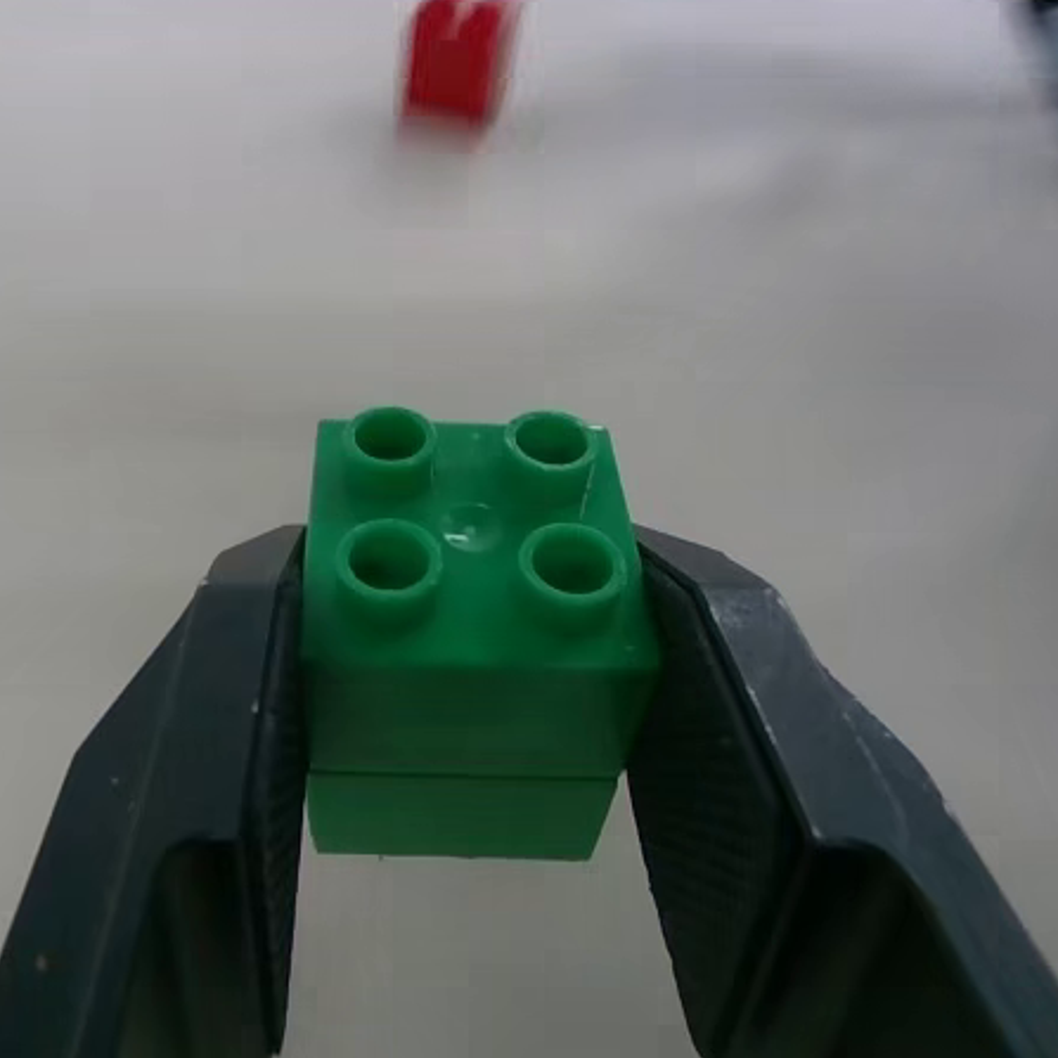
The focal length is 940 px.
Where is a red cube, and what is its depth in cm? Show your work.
Location: (465, 31)
Edge pixels: (411, 41), (509, 58)
Apparent span = sqrt((509 - 411)**2 + (58 - 41)**2) = 99 px
Physical span ~ 3.4 cm
Depth = focal length * physical span / apparent span = 940 * 3.4 / 99 = 32.3 cm
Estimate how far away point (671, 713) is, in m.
0.07
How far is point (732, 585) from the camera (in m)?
0.07
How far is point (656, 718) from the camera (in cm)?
7.7
